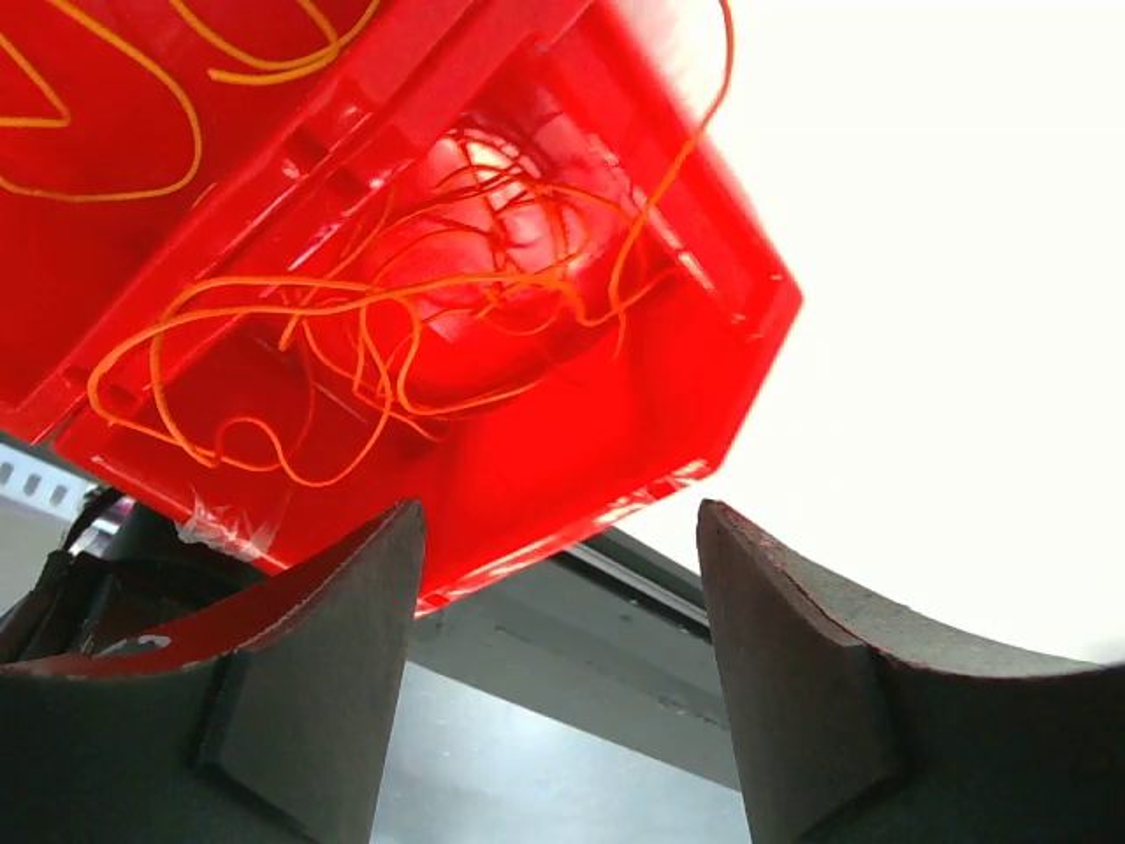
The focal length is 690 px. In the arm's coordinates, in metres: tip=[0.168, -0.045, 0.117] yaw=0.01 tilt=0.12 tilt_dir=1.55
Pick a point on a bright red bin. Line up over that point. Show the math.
Bright red bin: at (533, 473)
Going straight down, the gripper lands at: (561, 271)
Gap right in the picture ≈ -0.009 m
Gap up in the picture ≈ -0.048 m
Picture right, in the arm's axes = (cos(yaw), sin(yaw)) = (cos(0.01), sin(0.01)) = (1.000, 0.010)
Picture up, in the arm's axes = (-sin(yaw), cos(yaw)) = (-0.010, 1.000)
Move = gap right × picture right + gap up × picture up = -0.009 × (1.000, 0.010) + (-0.048) × (-0.010, 1.000) = (-0.009, -0.048) m
New position = tip + move = (0.168, -0.045) + (-0.009, -0.048) = (0.159, -0.093) m
Length of the move = √((-0.009)² + (-0.048)²) = 0.049 m
Already lined up (within 0.02 m)? 0.049 ≥ 0.02, so no
